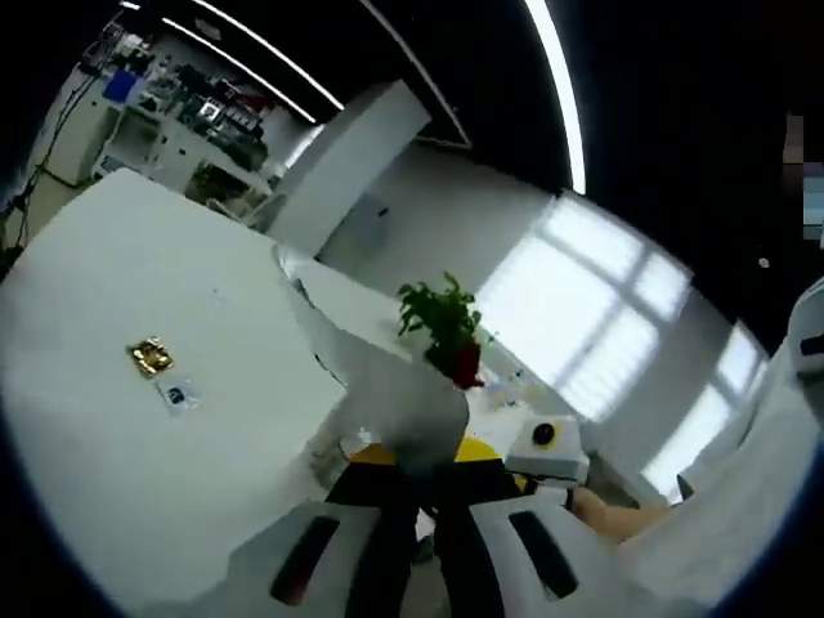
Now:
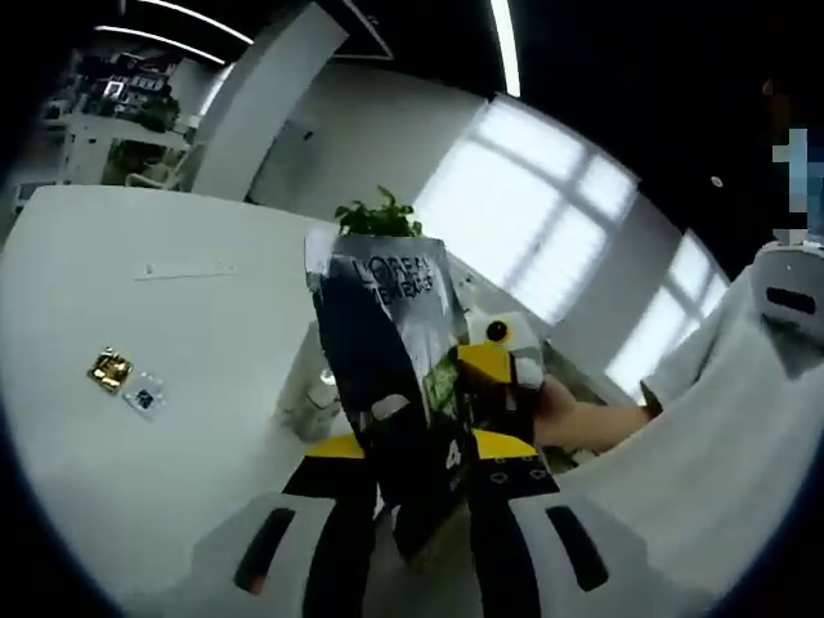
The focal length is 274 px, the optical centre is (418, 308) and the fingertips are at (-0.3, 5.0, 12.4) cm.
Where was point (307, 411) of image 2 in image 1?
[333, 460]
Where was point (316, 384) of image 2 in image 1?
[350, 436]
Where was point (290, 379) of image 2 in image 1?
[325, 426]
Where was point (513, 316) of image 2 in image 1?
[561, 420]
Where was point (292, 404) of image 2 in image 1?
[322, 450]
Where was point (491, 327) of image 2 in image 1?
[538, 429]
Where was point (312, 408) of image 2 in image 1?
[338, 458]
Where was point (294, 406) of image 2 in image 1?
[323, 451]
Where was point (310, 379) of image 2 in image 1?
[345, 430]
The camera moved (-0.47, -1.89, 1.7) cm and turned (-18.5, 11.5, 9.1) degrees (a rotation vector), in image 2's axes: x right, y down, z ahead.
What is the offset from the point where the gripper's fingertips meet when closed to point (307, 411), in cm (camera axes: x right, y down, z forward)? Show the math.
Match in image 1: (333, 460)
Lens distortion: too large to triangulate
Depth ≈ 31.2 cm
Right of the camera ≈ -14.2 cm
Down from the camera ≈ 13.1 cm
From the fingertips = (right, down, depth) - fingertips = (-14.2, 13.1, 31.2) - (-0.3, 5.0, 12.4) = (-13.9, 8.1, 18.8) cm
If I closed now, would that point be between the fingertips? no
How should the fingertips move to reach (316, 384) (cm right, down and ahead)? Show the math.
Match in image 1: (350, 436)
Lens distortion: too large to triangulate
Depth ≈ 30.6 cm
Right of the camera ≈ -12.4 cm
Down from the camera ≈ 9.2 cm
From the fingertips = (right, down, depth) - fingertips = (-12.4, 9.2, 30.6) - (-0.3, 5.0, 12.4) = (-12.1, 4.2, 18.2) cm
If I closed now, would that point be between the fingertips? no
